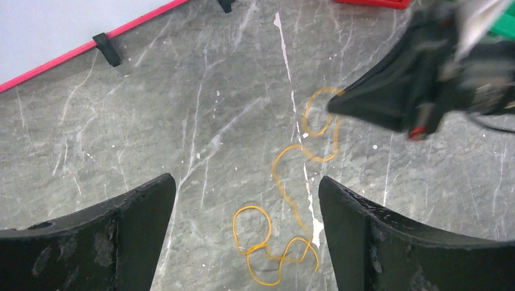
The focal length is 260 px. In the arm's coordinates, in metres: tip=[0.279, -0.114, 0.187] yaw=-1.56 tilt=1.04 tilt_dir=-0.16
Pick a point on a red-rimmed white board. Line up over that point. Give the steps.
Red-rimmed white board: at (48, 27)
Going straight down, the gripper lands at: (212, 179)
Error right in the picture ≈ -0.168 m
Error up in the picture ≈ 0.147 m
Picture right, in the arm's axes = (cos(yaw), sin(yaw)) = (cos(-1.56), sin(-1.56)) = (0.011, -1.000)
Picture up, in the arm's axes = (-sin(yaw), cos(yaw)) = (1.000, 0.011)
Move = error right × picture right + error up × picture up = -0.168 × (0.011, -1.000) + 0.147 × (1.000, 0.011) = (0.145, 0.170) m
New position = tip + move = (0.279, -0.114) + (0.145, 0.170) = (0.424, 0.056) m
Distance to move = √(0.145² + 0.170²) = 0.223 m
Already lined up (within 0.02 m)? 0.223 ≥ 0.02, so no
